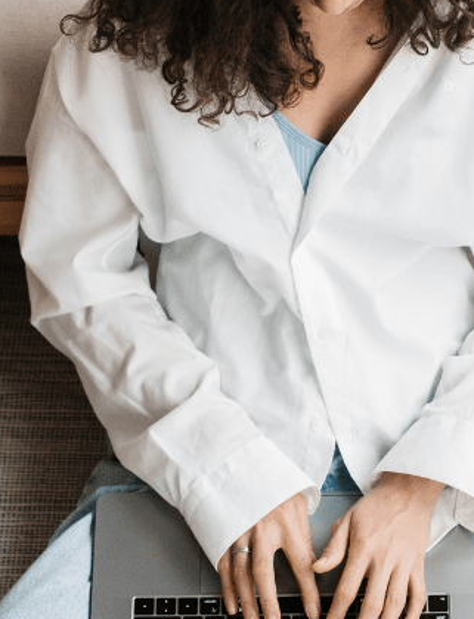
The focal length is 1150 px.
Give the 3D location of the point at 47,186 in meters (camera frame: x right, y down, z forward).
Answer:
(-0.18, -0.12, 1.11)

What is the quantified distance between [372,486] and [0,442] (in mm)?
618

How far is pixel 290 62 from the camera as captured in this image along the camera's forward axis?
1.01 metres

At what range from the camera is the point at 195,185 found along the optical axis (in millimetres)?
1054

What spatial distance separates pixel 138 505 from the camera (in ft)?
3.80

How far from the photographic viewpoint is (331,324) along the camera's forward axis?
3.63 ft

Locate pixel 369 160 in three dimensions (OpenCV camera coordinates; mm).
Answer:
(122, -136, 1038)

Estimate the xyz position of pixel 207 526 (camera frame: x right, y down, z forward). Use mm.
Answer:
(-27, 201, 1083)

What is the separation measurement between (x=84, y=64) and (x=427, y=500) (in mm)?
514

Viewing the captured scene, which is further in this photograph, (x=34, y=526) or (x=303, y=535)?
(x=34, y=526)

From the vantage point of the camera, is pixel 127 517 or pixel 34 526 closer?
pixel 127 517

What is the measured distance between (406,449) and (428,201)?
0.78 ft

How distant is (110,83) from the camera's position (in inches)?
40.6

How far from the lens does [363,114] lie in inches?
39.2

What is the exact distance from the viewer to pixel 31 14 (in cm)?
127

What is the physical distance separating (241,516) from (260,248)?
0.25 metres

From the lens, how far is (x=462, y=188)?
1057 millimetres

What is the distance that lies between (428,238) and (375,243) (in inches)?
2.0

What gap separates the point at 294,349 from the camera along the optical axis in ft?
3.72

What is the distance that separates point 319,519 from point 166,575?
156mm
